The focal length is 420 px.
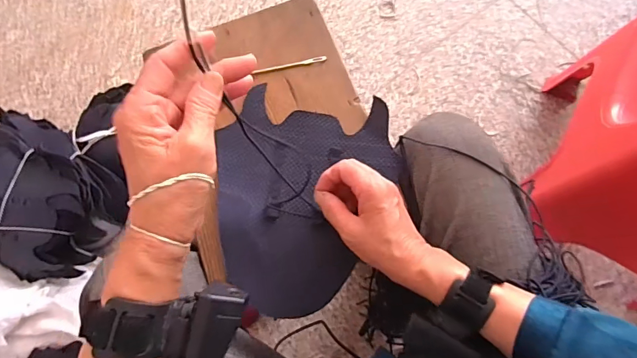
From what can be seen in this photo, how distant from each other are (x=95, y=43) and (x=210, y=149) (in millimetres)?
916

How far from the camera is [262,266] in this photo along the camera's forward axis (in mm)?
443

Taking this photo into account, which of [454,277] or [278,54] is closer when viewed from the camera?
[454,277]

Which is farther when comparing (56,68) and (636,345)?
(56,68)

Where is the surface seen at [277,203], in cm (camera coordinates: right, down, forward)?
(-4.5, 2.8, 46.4)

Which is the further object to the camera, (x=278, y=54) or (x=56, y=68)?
(x=56, y=68)

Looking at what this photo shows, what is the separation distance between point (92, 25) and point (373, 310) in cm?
94.6

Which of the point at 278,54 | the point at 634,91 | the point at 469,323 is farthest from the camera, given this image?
the point at 634,91

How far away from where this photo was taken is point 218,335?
0.929 feet

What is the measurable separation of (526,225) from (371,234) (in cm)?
18.1

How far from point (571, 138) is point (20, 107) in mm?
1112

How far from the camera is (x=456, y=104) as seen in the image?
920 mm

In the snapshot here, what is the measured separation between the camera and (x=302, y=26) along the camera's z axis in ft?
1.707

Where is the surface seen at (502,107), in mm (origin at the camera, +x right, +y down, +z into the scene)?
(405, -158, 915)

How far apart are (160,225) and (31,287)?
0.593 metres

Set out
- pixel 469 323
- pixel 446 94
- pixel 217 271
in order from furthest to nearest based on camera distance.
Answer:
pixel 446 94, pixel 217 271, pixel 469 323

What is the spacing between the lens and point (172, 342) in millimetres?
275

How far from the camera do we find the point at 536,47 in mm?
939

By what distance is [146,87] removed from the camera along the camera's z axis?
272 mm

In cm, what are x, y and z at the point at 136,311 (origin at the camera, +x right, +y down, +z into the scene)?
(-10.9, 8.0, 25.5)

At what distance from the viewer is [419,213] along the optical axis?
44.8cm

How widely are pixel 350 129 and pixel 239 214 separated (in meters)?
0.157

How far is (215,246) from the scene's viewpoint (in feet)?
1.519
